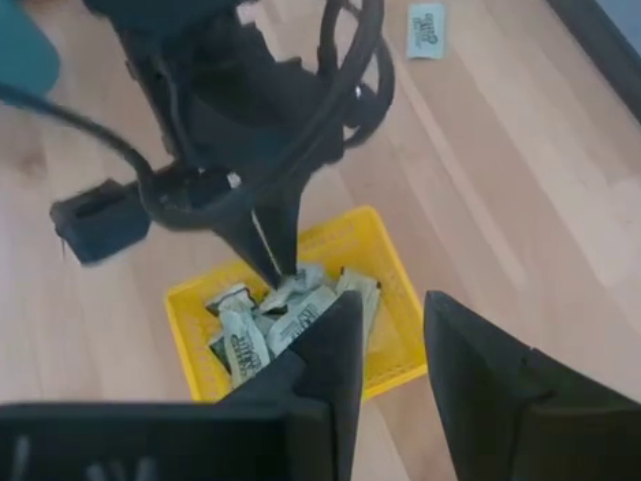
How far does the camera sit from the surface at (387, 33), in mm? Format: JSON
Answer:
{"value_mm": 403}
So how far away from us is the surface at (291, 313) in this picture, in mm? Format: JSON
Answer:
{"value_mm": 309}
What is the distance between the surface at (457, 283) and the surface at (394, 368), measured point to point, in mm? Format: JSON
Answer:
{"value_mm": 81}
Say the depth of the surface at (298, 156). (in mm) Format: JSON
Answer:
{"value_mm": 196}
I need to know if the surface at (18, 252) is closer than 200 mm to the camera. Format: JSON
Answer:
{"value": false}
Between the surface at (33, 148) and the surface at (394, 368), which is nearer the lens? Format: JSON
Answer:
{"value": "surface at (394, 368)"}
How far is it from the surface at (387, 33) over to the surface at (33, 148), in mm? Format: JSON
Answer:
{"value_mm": 343}
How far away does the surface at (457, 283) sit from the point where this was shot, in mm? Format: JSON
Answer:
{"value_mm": 329}
